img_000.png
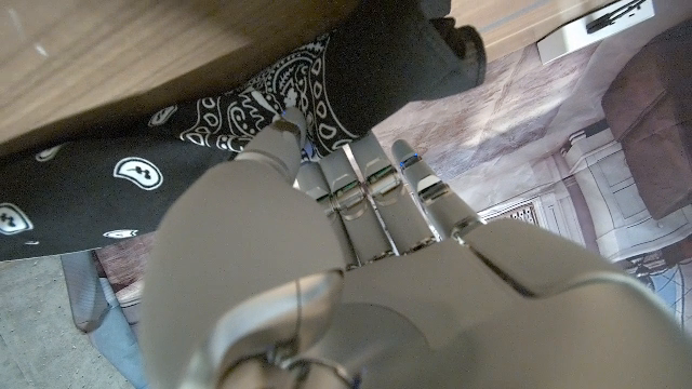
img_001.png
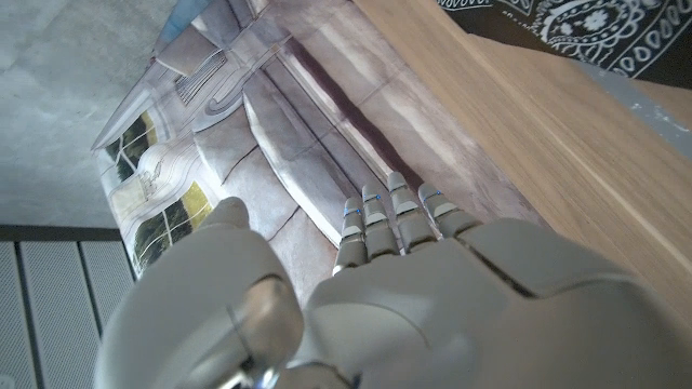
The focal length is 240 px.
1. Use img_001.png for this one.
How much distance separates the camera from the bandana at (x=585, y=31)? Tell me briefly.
Depth: 8.2 inches.
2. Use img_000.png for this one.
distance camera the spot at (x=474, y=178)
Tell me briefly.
Maybe 20.7 inches.
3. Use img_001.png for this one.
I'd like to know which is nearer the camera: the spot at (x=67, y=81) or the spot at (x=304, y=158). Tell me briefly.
It's the spot at (x=304, y=158).
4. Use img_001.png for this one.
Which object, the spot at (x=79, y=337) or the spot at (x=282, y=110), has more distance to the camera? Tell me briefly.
The spot at (x=79, y=337) lies farther out.
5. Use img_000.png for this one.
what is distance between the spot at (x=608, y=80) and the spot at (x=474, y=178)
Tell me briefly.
They're about 12.7 inches apart.
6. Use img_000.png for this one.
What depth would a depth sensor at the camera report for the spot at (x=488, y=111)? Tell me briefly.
20.4 inches, roughly.
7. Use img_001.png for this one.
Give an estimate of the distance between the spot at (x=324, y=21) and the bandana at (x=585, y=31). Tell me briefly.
It comes to 23.0 inches.
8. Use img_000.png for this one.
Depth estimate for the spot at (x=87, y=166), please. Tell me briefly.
About 5.6 inches from the camera.
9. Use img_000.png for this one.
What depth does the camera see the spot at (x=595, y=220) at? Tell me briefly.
Roughly 19.7 inches.
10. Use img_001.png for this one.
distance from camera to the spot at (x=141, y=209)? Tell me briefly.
Estimated at 27.1 inches.
